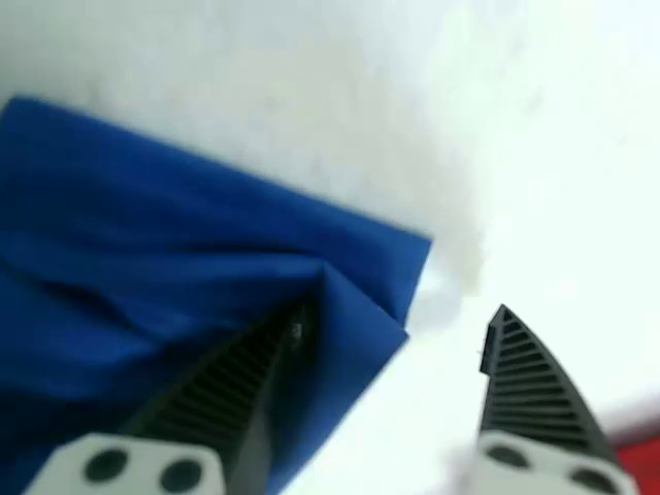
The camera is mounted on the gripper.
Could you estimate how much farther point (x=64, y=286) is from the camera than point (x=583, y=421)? Looks like 0.041 m.
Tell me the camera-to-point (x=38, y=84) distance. The depth is 0.112 m.
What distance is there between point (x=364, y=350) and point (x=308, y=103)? Straight line: 0.064 m.
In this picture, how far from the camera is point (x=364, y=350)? Close to 0.121 m.
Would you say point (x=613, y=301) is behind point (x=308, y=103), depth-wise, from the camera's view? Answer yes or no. yes
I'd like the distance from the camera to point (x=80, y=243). The depth is 0.120 m.
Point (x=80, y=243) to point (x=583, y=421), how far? Close to 0.120 m.
